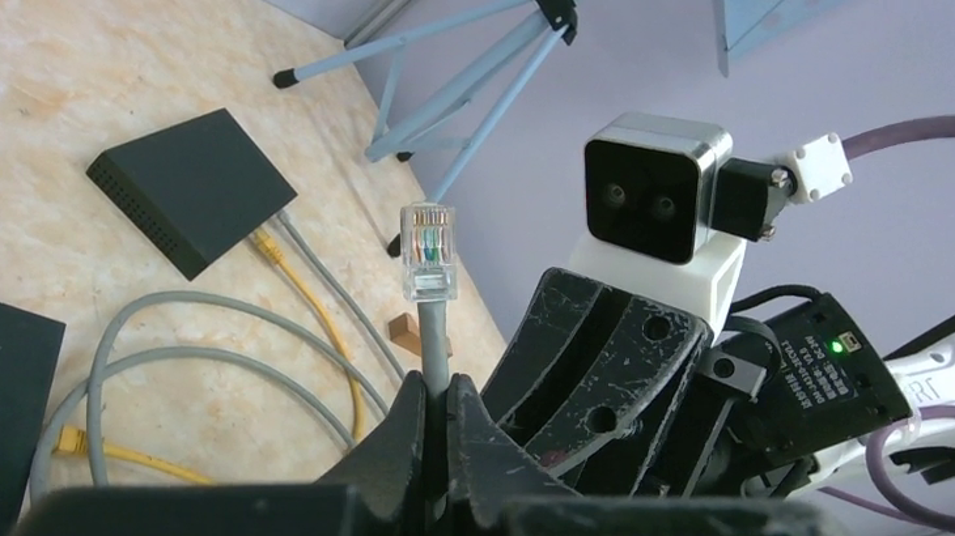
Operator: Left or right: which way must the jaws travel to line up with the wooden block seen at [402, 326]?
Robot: left
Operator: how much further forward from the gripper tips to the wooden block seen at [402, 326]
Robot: ~28.8cm
